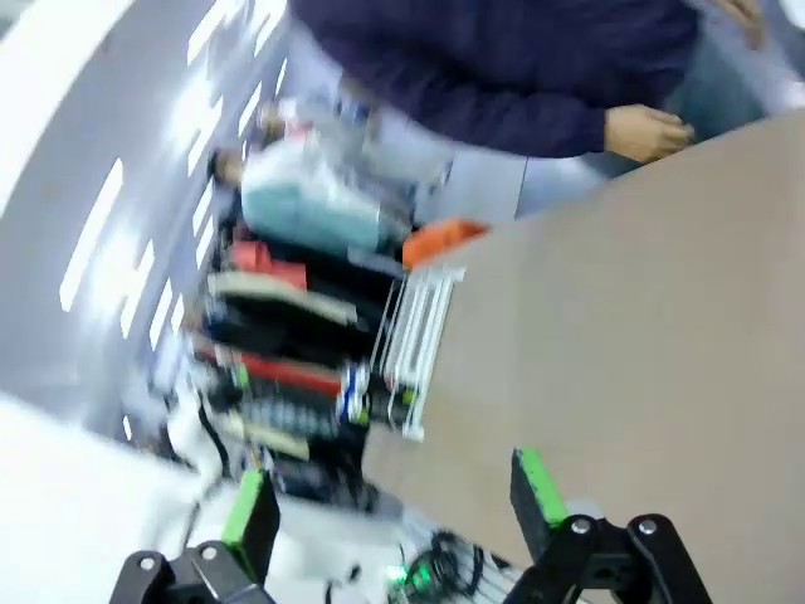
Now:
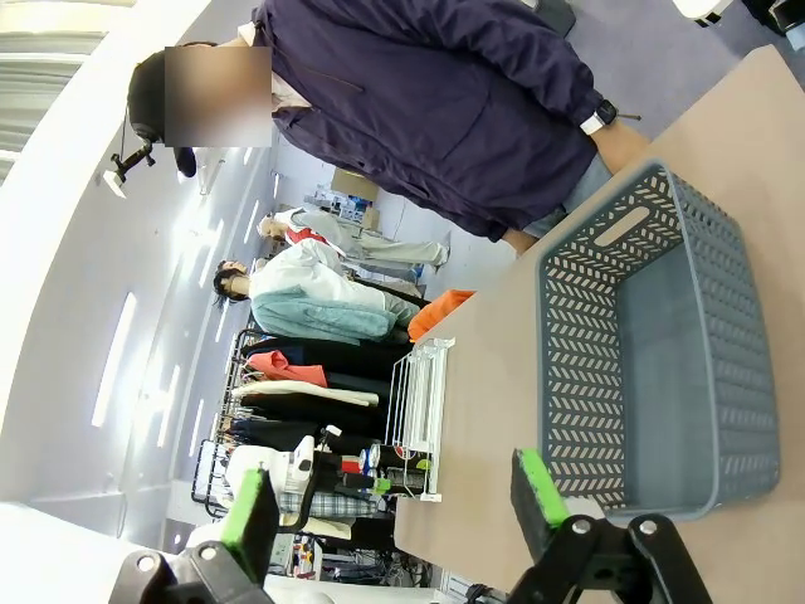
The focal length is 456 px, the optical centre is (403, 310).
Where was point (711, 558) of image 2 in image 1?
[718, 564]
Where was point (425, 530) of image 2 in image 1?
[400, 465]
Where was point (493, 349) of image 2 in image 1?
[508, 294]
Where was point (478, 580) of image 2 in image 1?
[454, 531]
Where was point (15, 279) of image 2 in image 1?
[1, 147]
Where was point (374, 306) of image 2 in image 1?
[367, 217]
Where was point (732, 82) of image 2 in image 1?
out of view
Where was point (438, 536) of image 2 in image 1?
[412, 474]
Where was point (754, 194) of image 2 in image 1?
out of view
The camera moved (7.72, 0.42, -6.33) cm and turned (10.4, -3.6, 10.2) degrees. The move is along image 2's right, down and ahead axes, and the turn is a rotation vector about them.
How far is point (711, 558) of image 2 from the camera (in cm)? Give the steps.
Match in image 1: (718, 564)
Lens distortion: too large to triangulate
Depth by eye ≈ 31.5 cm
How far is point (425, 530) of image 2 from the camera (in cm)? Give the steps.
Match in image 1: (400, 465)
Lens distortion: too large to triangulate
Depth by eye ≈ 99.1 cm
